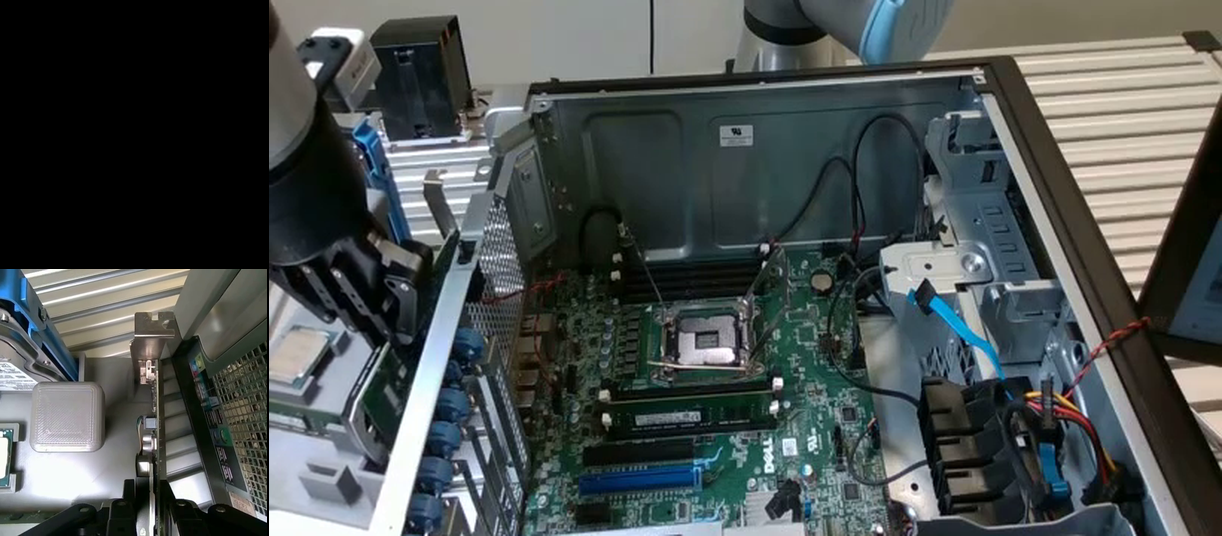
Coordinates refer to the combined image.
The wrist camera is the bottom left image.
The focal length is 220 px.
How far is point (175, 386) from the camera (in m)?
0.230
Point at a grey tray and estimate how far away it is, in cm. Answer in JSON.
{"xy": [98, 470], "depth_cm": 21.6}
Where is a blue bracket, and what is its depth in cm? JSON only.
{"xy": [35, 314], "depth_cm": 9.5}
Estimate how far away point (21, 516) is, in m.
0.202
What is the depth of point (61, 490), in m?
0.212
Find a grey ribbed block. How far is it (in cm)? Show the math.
Pixel: (67, 416)
Edges: (31, 417), (104, 417)
Span in the image = 104 - 31 = 73 px
Real span: about 2.8 cm
Depth = focal length * real span / span in the image = 220 * 2.8 / 73 = 8.4 cm
